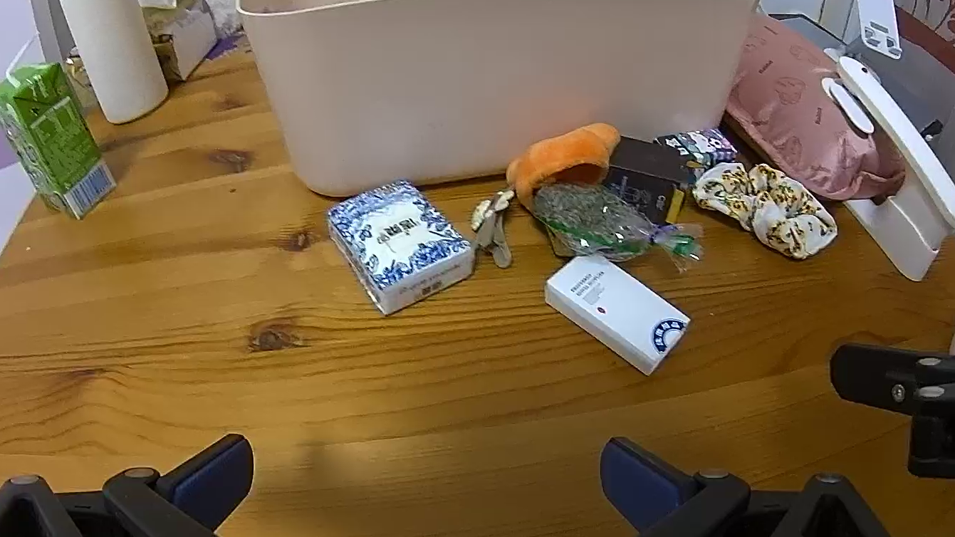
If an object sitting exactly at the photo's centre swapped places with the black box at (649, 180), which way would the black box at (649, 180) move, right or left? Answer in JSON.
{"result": "left"}

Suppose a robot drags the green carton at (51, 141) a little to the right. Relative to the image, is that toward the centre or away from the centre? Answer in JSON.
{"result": "toward the centre"}

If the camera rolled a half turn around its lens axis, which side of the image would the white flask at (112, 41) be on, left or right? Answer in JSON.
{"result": "right"}

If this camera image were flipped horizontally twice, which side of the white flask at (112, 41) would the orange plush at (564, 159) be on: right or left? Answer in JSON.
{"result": "right"}

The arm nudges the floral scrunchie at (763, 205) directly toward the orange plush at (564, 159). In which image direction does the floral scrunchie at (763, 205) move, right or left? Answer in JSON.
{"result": "left"}

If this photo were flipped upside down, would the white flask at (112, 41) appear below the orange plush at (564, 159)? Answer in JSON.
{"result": "yes"}

